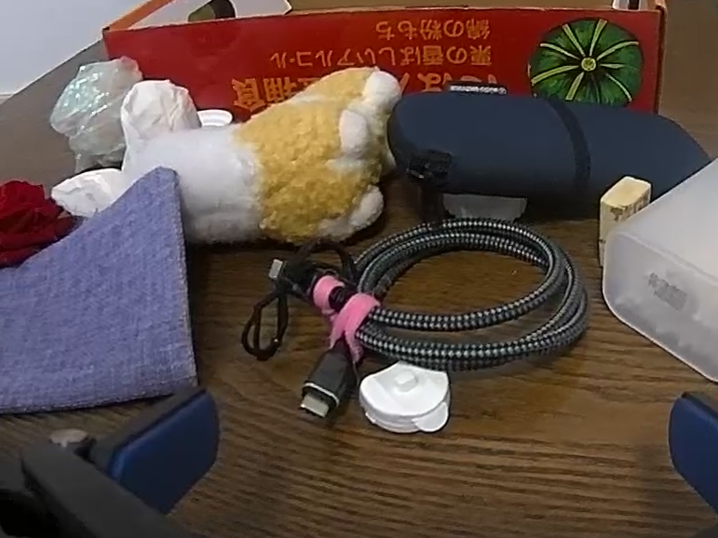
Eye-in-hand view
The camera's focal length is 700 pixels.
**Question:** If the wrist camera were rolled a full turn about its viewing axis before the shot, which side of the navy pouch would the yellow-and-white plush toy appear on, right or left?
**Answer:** left

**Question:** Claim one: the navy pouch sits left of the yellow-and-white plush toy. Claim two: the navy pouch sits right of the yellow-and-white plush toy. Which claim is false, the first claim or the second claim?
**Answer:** the first claim

